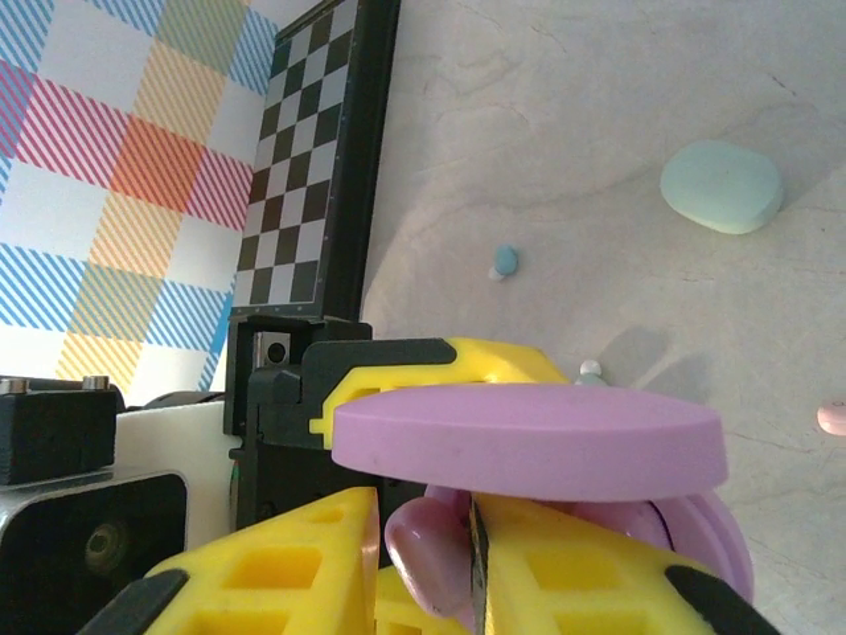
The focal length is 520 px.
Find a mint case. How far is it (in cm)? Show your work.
Position in the image: (722, 187)
Endpoints: (665, 165), (779, 207)
Span in the image = sqrt((779 - 665)**2 + (207 - 165)**2) = 121 px
Physical span ~ 6.1 cm
Depth = focal length * physical span / span in the image = 520 * 6.1 / 121 = 26.2 cm
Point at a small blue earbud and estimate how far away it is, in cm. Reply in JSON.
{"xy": [505, 259], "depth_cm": 37.4}
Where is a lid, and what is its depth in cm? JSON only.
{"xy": [529, 442], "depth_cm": 6.2}
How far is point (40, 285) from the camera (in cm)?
57.0
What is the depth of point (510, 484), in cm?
6.2
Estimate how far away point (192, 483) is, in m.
0.132
